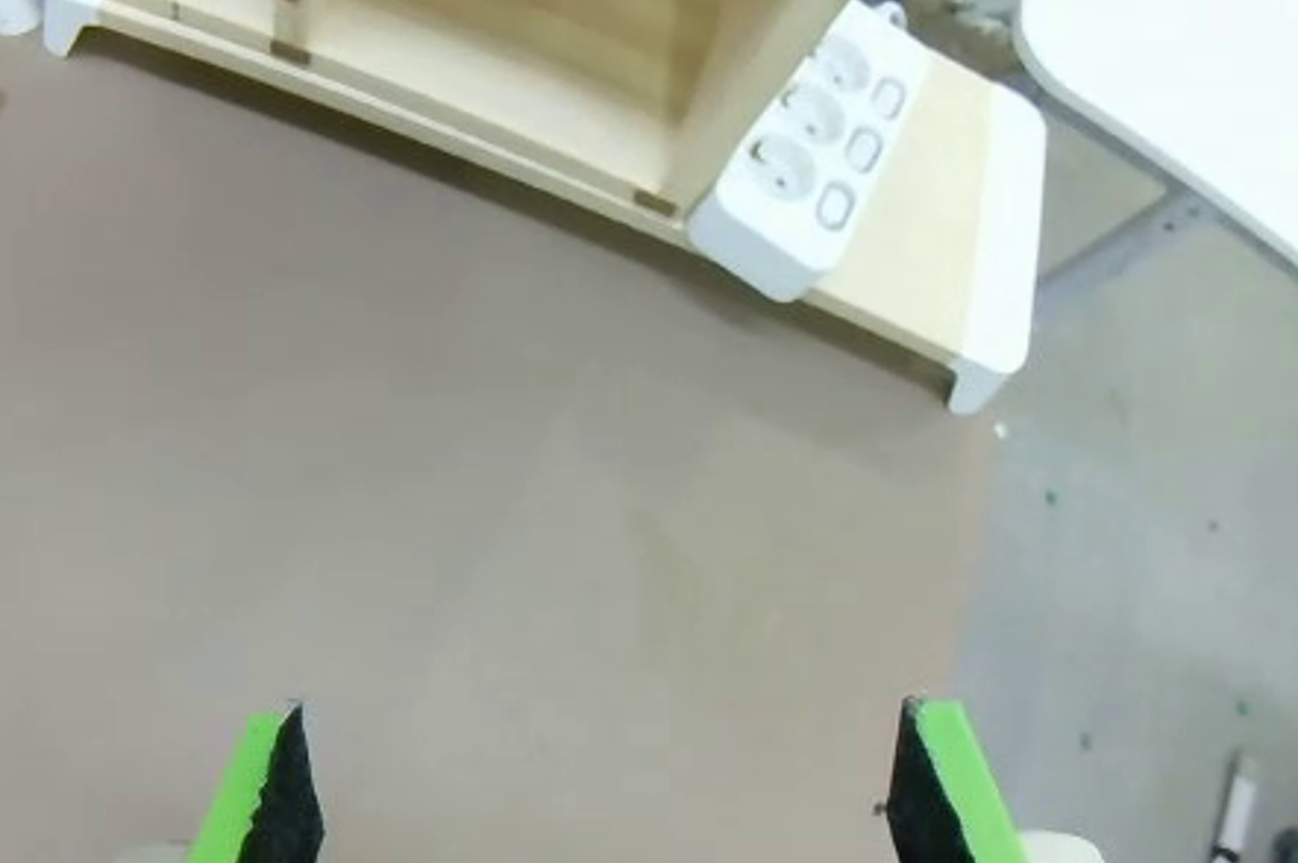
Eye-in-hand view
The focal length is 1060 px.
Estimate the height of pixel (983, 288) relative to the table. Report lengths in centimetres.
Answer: 5.5
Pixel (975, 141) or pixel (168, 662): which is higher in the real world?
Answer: pixel (975, 141)
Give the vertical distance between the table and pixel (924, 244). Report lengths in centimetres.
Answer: 5.5
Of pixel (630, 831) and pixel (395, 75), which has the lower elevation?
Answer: pixel (630, 831)
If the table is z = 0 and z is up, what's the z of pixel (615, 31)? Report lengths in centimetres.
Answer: 7.0
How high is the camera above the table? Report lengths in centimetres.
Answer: 48.6
